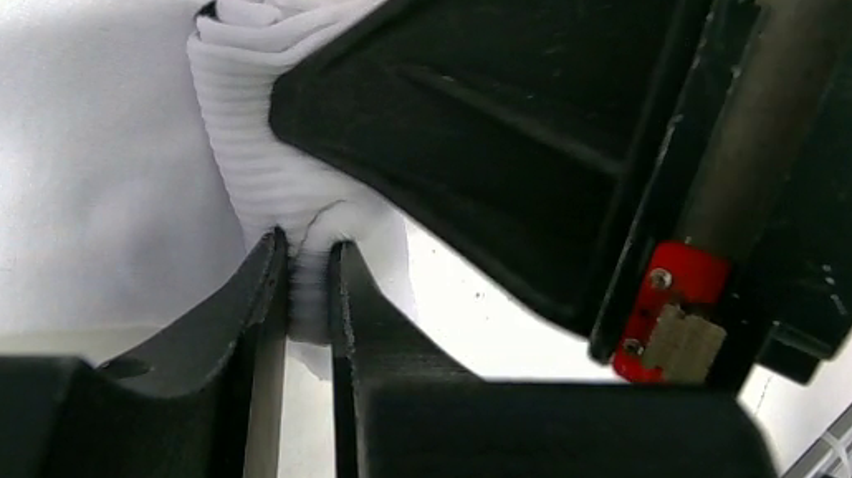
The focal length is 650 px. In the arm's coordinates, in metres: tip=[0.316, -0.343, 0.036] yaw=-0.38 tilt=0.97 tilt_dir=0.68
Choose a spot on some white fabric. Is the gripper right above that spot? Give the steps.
White fabric: pixel (15, 179)
Where the gripper would land: (312, 251)
Gap right in the image ≈ -0.057 m
Gap up in the image ≈ 0.017 m
Image right, in the arm's axes = (cos(yaw), sin(yaw)) = (cos(-0.38), sin(-0.38)) = (0.929, -0.371)
Image up, in the arm's axes = (-sin(yaw), cos(yaw)) = (0.371, 0.929)
Move = gap right × image right + gap up × image up = -0.057 × (0.929, -0.371) + 0.017 × (0.371, 0.929) = (-0.047, 0.037) m
Goal = tip + move = (0.316, -0.343) + (-0.047, 0.037) = (0.269, -0.306) m
Distance to move = √((-0.047)² + 0.037²) = 0.060 m
Lined up (within 0.02 m)? 0.060 ≥ 0.02, so no
